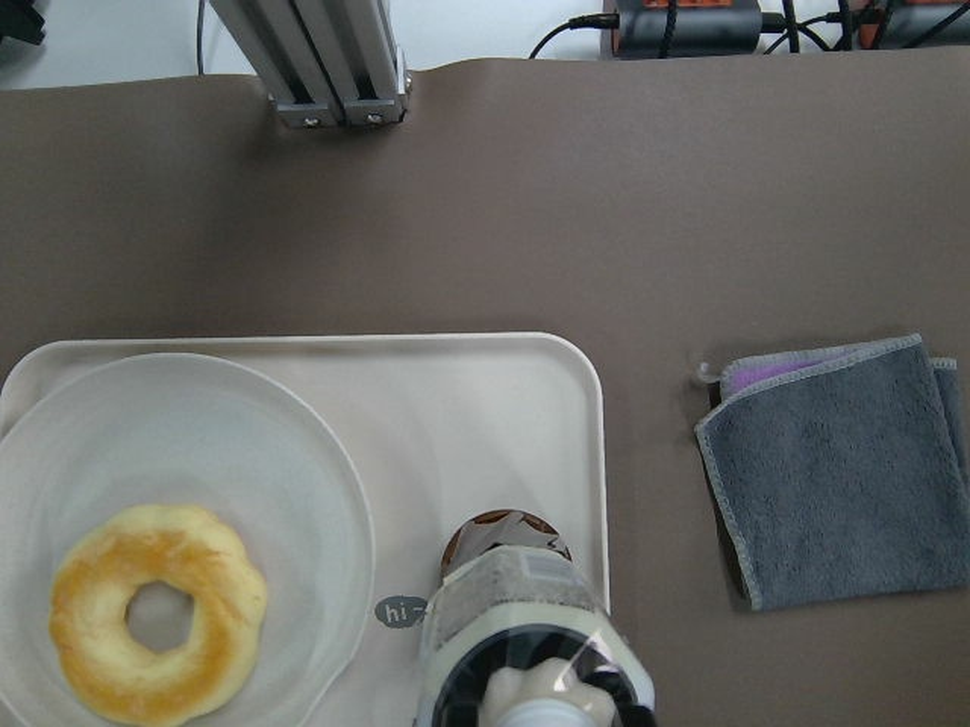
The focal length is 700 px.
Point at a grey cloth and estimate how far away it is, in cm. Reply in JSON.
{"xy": [834, 450], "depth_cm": 35.8}
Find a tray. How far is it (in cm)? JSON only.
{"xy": [463, 424], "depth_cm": 36.6}
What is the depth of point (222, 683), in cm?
32.7
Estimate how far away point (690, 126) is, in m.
0.381
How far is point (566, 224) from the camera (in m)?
0.377
